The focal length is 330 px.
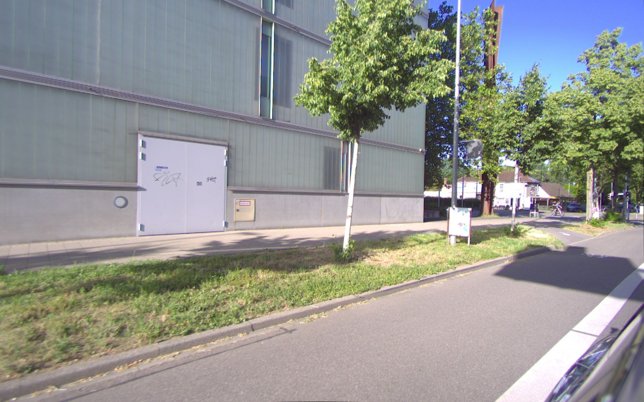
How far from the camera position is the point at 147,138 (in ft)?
30.3

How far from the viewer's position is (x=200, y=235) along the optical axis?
938 centimetres

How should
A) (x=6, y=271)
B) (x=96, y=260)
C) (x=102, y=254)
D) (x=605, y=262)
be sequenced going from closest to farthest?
(x=6, y=271), (x=96, y=260), (x=102, y=254), (x=605, y=262)

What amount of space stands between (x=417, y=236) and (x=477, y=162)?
55.6 feet

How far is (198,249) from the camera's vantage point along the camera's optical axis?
7702 mm

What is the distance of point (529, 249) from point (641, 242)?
7.47 metres

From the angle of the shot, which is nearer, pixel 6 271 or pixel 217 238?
pixel 6 271

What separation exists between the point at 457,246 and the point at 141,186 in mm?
9315

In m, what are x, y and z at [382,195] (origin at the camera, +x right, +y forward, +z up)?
(3.11, 15.99, 0.09)

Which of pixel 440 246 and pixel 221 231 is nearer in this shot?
pixel 440 246

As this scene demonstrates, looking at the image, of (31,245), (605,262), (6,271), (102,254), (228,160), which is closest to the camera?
(6,271)

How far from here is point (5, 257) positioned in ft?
19.7

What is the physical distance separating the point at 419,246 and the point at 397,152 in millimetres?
8227

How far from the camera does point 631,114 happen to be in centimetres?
1716

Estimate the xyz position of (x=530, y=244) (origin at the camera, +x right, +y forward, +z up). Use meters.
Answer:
(6.85, 10.73, -1.47)

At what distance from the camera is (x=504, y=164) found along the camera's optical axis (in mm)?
24441

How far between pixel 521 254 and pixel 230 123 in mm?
9582

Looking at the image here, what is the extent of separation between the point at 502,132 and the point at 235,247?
38.2 ft

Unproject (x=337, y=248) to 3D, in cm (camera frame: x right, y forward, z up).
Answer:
(45, 748, -110)

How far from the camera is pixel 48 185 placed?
25.9ft

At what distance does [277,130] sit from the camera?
39.8ft

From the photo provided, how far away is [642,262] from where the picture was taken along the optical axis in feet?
27.9
